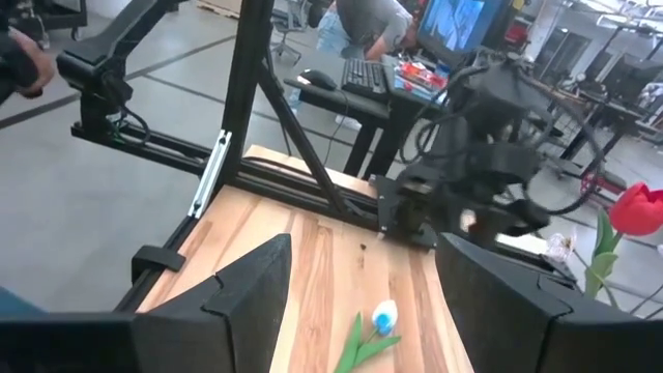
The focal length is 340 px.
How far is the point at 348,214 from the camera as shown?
2.099 ft

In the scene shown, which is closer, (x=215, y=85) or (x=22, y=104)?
(x=22, y=104)

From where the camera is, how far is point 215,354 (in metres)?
0.054

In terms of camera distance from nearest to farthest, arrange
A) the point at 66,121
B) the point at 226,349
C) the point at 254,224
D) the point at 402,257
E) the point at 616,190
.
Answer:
the point at 226,349
the point at 254,224
the point at 402,257
the point at 66,121
the point at 616,190

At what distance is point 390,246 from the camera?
629 millimetres

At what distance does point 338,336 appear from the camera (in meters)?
0.439

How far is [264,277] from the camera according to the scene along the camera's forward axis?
77 millimetres

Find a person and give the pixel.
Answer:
(363, 21)

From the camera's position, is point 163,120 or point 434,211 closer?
point 434,211

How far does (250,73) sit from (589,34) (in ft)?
16.755

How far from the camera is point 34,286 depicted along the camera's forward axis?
1.198 m

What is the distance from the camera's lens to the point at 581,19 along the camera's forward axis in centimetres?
407.6

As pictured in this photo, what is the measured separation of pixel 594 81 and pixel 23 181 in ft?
17.646

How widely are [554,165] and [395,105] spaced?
4122mm

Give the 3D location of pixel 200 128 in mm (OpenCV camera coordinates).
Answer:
(-958, -431, 2437)

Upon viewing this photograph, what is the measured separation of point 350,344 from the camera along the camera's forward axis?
1.414 feet

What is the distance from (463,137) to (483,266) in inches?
14.54

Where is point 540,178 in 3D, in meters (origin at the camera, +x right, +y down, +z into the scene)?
(2.361, -0.109, 3.794)
